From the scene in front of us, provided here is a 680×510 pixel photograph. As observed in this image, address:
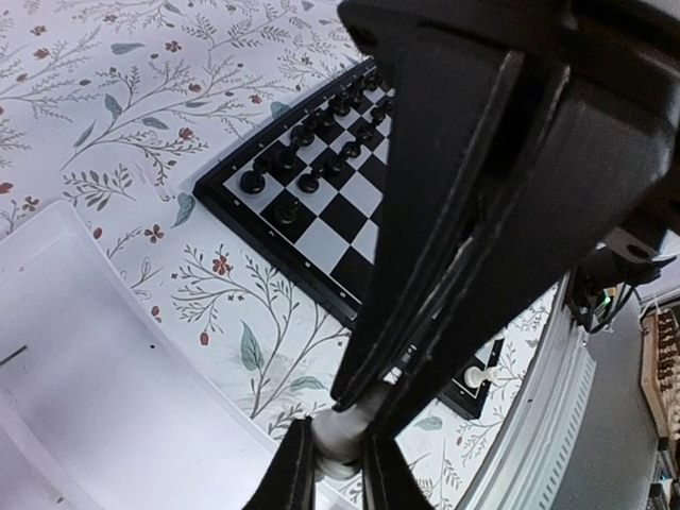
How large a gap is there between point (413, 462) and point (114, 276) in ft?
0.806

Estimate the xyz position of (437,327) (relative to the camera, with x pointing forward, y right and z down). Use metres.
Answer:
(0.062, 0.018, 0.014)

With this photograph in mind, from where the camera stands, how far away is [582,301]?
1.423 feet

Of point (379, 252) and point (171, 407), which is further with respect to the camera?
point (171, 407)

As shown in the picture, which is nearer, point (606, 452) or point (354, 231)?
point (354, 231)

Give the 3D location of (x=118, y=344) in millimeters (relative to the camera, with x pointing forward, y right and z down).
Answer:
(179, -126, 55)

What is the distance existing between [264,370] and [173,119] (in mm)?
200

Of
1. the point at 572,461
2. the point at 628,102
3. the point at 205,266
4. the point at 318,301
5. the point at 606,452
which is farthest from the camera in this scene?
the point at 606,452

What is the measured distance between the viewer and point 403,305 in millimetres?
66

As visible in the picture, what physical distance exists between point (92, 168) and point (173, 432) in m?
0.181

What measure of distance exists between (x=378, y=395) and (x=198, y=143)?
241 mm

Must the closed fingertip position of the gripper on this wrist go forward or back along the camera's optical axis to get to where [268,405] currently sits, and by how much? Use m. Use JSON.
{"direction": "forward", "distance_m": 0.116}

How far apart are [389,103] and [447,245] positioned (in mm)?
324

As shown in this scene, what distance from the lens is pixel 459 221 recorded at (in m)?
0.060

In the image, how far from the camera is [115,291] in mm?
189

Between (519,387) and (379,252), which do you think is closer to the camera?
(379,252)

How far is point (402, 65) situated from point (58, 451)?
0.763 ft

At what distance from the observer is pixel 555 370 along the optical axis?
359 millimetres

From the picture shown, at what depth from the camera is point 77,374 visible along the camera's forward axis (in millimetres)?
160

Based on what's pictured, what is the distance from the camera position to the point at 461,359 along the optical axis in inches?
2.38

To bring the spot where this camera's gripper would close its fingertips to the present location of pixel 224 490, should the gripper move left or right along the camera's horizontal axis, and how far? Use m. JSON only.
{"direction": "left", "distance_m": 0.066}

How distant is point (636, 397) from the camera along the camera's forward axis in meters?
0.462

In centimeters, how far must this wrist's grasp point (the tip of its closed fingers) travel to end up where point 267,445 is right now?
13.2

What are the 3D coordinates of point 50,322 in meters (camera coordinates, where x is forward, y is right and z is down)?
(0.162, -0.166, 0.042)

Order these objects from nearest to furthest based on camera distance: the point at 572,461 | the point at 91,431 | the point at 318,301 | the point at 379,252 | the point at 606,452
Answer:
the point at 379,252 < the point at 91,431 < the point at 318,301 < the point at 572,461 < the point at 606,452

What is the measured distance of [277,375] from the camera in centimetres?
22.0

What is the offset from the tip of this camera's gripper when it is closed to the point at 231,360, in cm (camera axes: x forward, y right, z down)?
(11.7, -6.6, 1.6)
